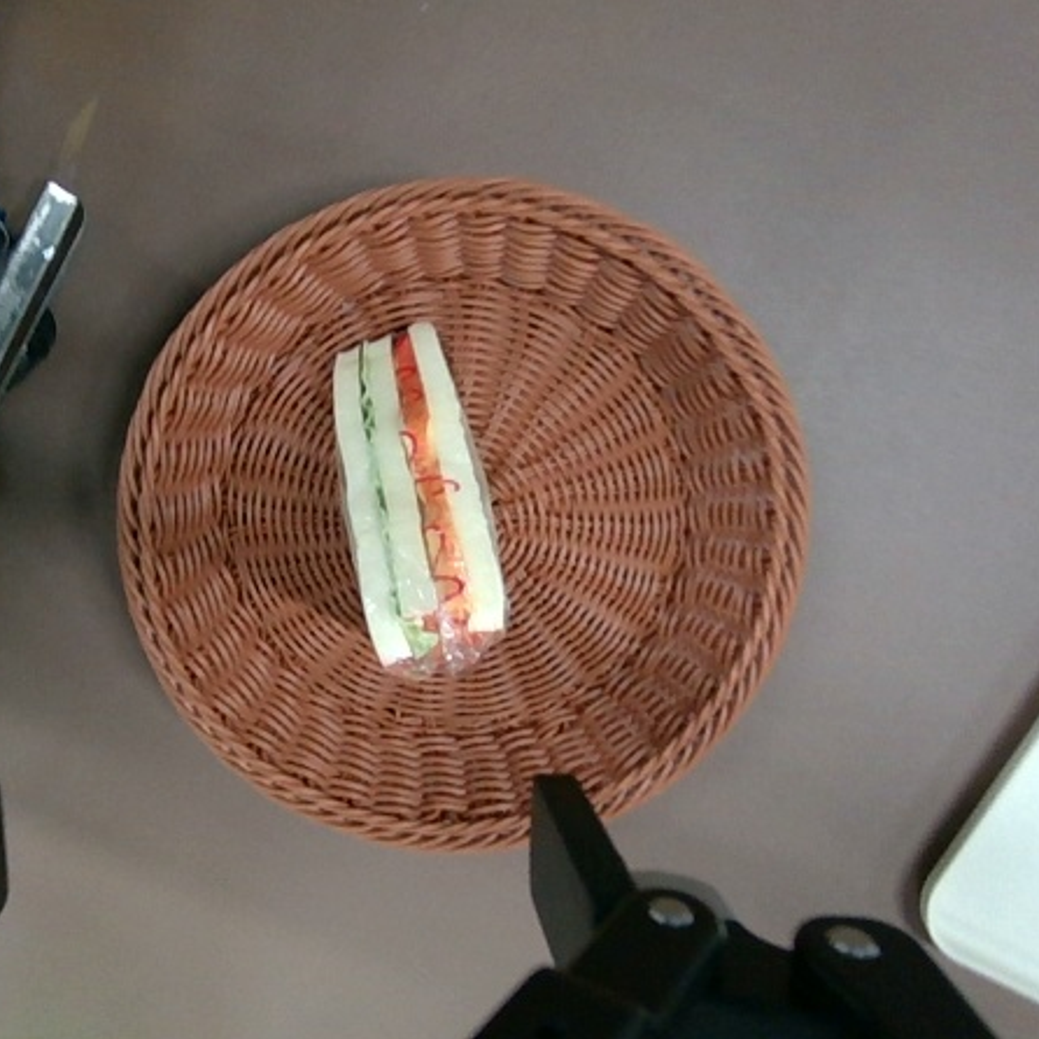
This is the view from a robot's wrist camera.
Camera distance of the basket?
0.414 m
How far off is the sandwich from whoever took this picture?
0.343 m
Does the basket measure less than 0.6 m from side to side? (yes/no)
yes
